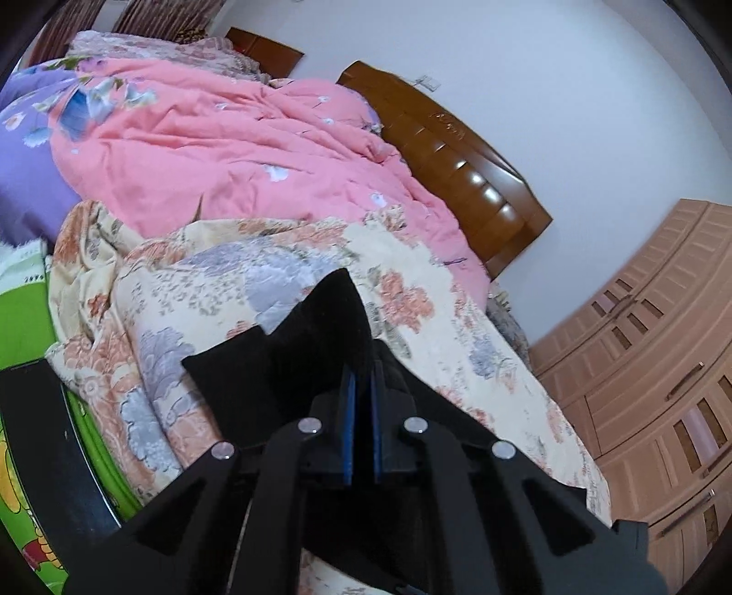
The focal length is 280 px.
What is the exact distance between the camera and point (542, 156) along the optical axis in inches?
55.48

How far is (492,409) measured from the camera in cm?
36.5

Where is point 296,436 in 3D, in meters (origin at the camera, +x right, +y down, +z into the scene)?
(-0.019, 0.038, 0.072)

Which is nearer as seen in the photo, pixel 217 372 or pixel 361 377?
pixel 361 377

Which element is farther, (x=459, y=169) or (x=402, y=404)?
(x=459, y=169)

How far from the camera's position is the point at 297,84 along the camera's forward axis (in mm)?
1160

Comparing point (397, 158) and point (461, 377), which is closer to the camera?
point (461, 377)

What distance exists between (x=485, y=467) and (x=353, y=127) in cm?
123.5

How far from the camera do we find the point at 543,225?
1487mm

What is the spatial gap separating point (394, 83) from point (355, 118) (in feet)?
2.360

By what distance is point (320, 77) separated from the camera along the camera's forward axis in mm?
1799

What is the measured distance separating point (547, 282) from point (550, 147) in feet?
3.075

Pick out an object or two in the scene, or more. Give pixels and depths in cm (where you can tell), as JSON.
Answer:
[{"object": "wooden headboard", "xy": [457, 151], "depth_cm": 154.4}, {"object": "crumpled pink quilt", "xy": [228, 147], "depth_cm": 44.0}, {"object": "floral quilt", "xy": [274, 275], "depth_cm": 25.0}, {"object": "wardrobe", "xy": [640, 343]}]

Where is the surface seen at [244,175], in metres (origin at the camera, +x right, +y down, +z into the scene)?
(-0.191, -0.202, 0.390)

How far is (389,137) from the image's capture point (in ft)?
5.343

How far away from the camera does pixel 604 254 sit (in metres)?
1.399

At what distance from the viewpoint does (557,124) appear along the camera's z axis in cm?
127.7

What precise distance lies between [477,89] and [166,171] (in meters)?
2.011
